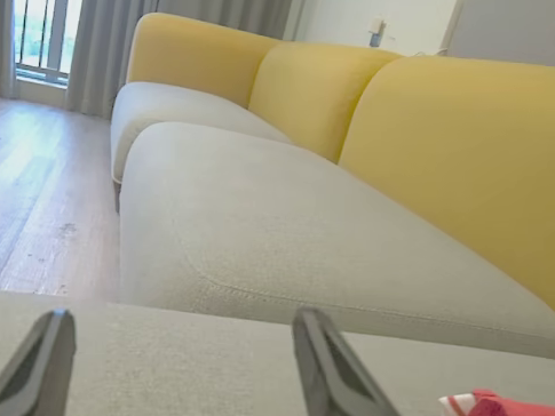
Checking: how far is the surface at (32,262) from my camera right now? Reply in plain English.
Answer: Around 1.27 meters.
how far past the surface at (208,327) is the surface at (34,172), depth-wise
Reply in plain English.
Answer: 1.57 meters behind.
Distance of the surface at (475,130) from camera < 2 meters? (yes/no)
Answer: Yes.
I'm wondering how far the surface at (475,130) is from the surface at (208,327). Reply in plain English.
Answer: Roughly 0.92 meters in a straight line.
For this image, is the camera closer to the surface at (357,124) or not, when compared with the surface at (453,137)? (yes/no)
Answer: No.
Let me know the depth of the surface at (102,92). Reply in plain English.
Answer: 3.50 meters from the camera.
Please determine how far apart the surface at (453,137) and the surface at (34,172) are. Reply in plain English.
Answer: About 1.44 meters, straight-line.
